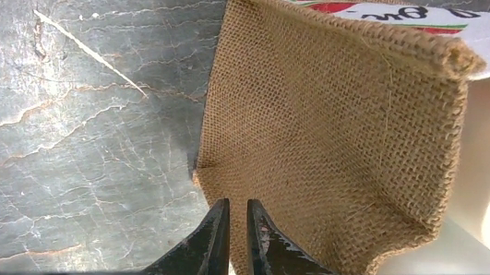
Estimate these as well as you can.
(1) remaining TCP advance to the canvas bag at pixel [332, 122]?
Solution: 1.7 centimeters
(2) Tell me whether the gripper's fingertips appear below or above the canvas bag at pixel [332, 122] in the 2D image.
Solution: below
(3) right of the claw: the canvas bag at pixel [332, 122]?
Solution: yes
